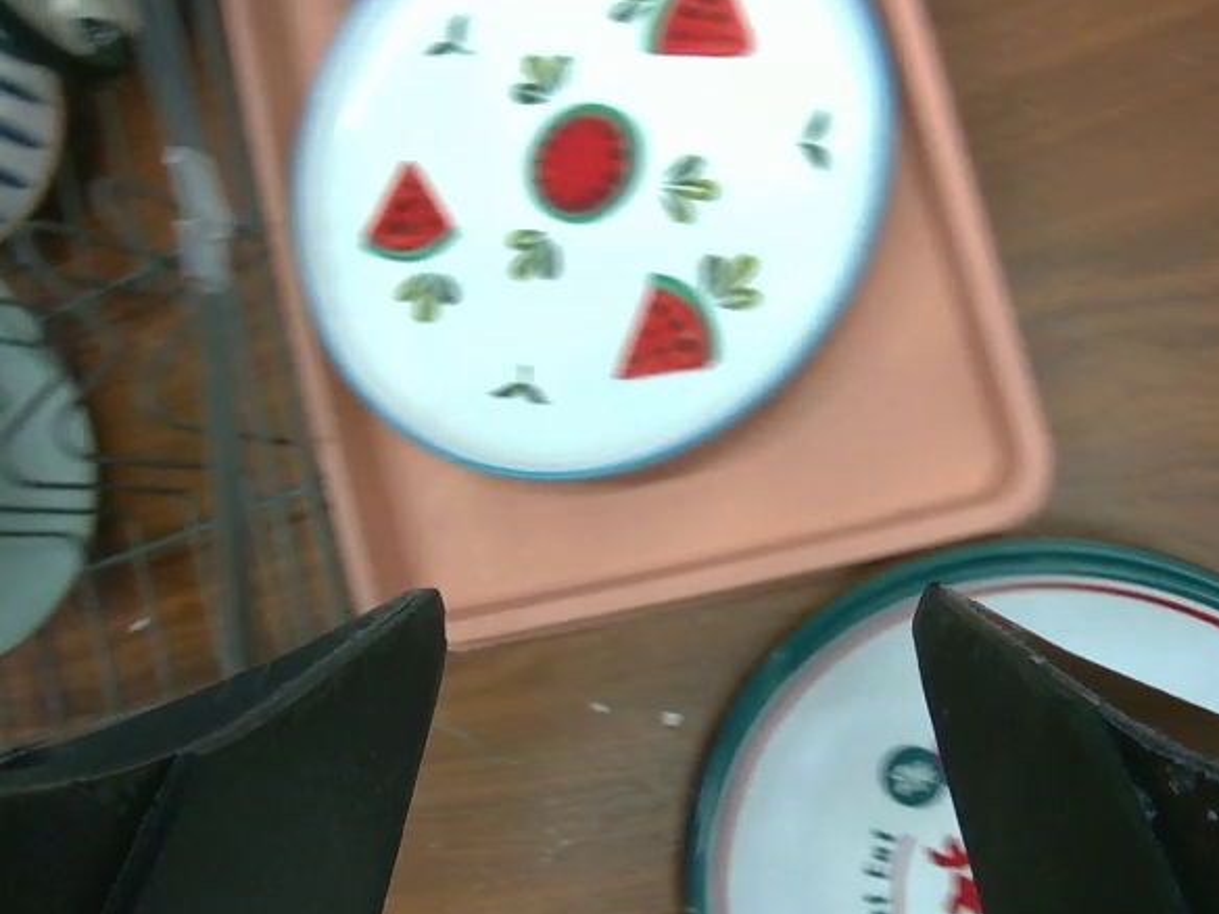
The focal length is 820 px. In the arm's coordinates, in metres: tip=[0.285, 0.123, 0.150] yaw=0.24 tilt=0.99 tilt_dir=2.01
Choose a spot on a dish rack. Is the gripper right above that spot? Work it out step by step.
Dish rack: pixel (147, 224)
Where the gripper would land: (792, 593)
Offset right in the picture ≈ -0.281 m
Offset up in the picture ≈ 0.158 m
Picture right, in the arm's axes = (cos(yaw), sin(yaw)) = (cos(0.24), sin(0.24)) = (0.971, 0.238)
Picture up, in the arm's axes = (-sin(yaw), cos(yaw)) = (-0.238, 0.971)
Move = offset right · picture right + offset up · picture up = -0.281 · (0.971, 0.238) + 0.158 · (-0.238, 0.971) = (-0.310, 0.087) m
Target = tip + move = (0.285, 0.123) + (-0.310, 0.087) = (-0.025, 0.210) m
Distance to move = √((-0.310)² + 0.087²) = 0.322 m
Lined up (within 0.02 m)? 0.322 ≥ 0.02, so no
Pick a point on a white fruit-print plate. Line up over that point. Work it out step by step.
White fruit-print plate: pixel (591, 215)
Where the gripper would land: (792, 593)
Offset right in the picture ≈ -0.061 m
Offset up in the picture ≈ 0.125 m
Picture right, in the arm's axes = (cos(yaw), sin(yaw)) = (cos(0.24), sin(0.24)) = (0.971, 0.238)
Picture up, in the arm's axes = (-sin(yaw), cos(yaw)) = (-0.238, 0.971)
Move = offset right · picture right + offset up · picture up = -0.061 · (0.971, 0.238) + 0.125 · (-0.238, 0.971) = (-0.089, 0.107) m
Target = tip + move = (0.285, 0.123) + (-0.089, 0.107) = (0.196, 0.230) m
Distance to move = √((-0.089)² + 0.107²) = 0.139 m
Lined up to begin with (within 0.02 m)? 0.139 ≥ 0.02, so no
